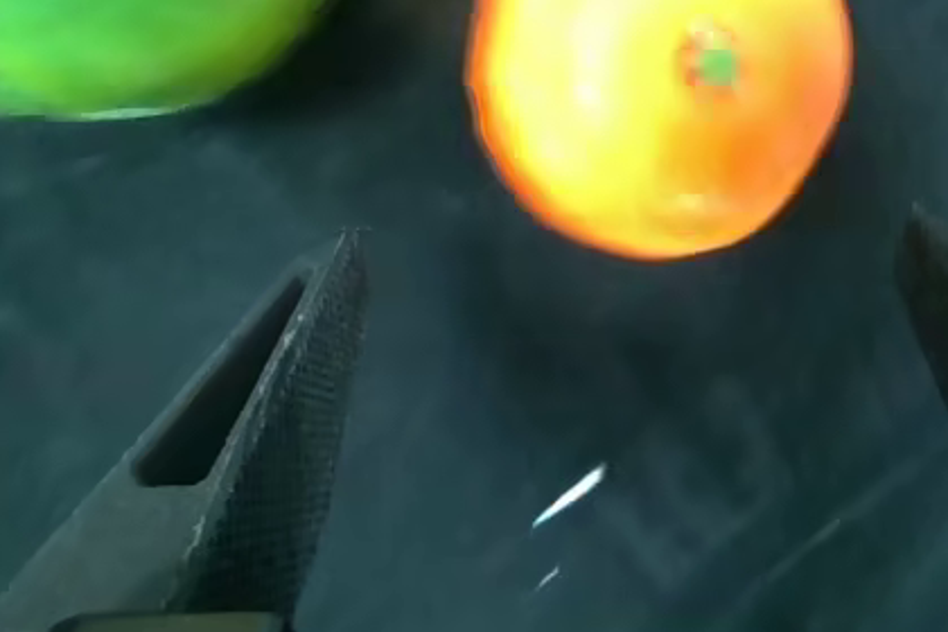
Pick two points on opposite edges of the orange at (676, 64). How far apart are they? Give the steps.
Actual size ≈ 7.3 cm
Edges: (468, 64), (849, 64)
Size in the image = 849 - 468 = 381 px
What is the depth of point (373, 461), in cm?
17.6
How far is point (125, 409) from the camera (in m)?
0.16
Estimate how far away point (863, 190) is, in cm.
20.0
